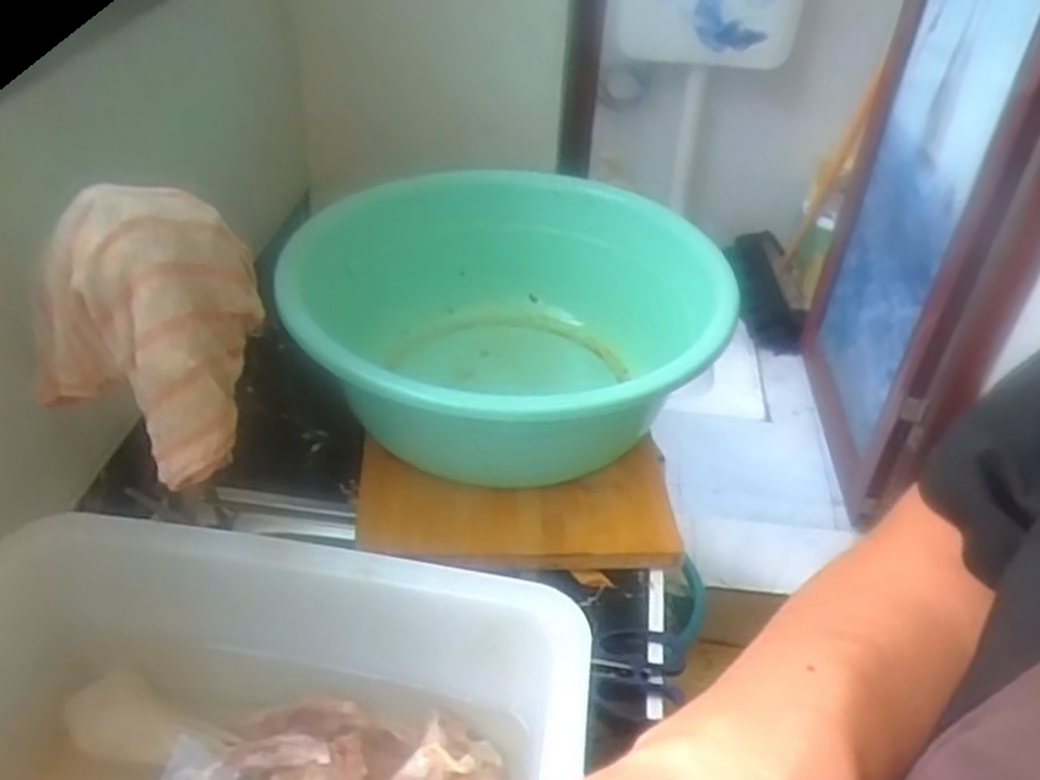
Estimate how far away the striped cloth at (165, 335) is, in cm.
52.0
